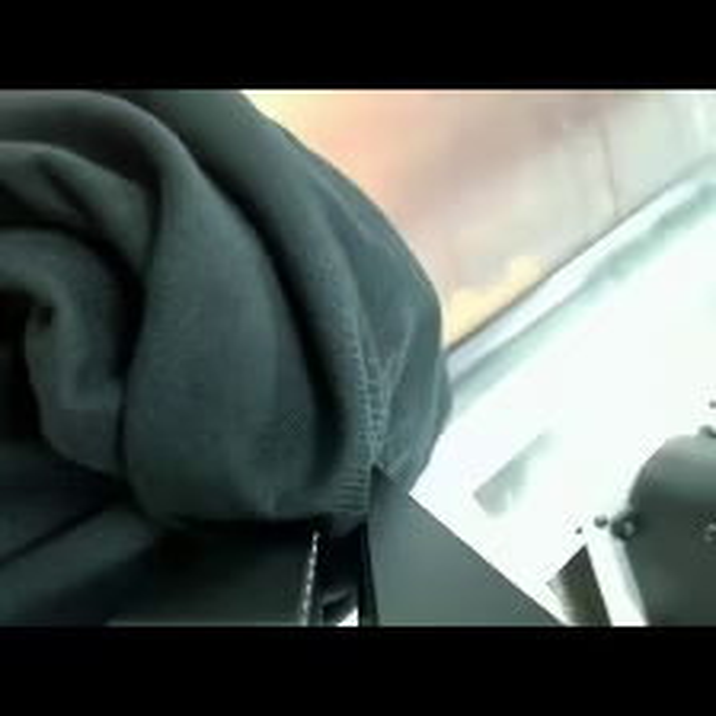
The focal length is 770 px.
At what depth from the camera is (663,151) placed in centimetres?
46.2

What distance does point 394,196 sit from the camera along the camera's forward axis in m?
0.356

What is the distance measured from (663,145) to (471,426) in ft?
0.708

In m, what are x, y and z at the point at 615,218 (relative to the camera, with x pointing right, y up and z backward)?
(0.163, 0.088, -0.445)

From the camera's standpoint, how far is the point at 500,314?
0.403 meters

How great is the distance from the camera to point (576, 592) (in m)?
0.466

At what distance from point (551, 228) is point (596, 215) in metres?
0.038

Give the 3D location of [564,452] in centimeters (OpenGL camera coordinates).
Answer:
(13.3, -4.8, -44.4)

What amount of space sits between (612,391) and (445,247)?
0.159 metres

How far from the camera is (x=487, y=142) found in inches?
15.08

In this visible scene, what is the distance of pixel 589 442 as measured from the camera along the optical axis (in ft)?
1.496

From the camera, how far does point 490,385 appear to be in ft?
1.329

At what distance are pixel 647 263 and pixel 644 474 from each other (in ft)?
0.428

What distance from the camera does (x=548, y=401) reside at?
1.414 feet

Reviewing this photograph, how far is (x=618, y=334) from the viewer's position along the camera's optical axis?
0.459 metres

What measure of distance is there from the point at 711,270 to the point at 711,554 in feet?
0.615

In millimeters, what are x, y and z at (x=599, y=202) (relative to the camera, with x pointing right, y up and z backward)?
(151, 95, -436)

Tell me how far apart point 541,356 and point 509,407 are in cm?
3.5
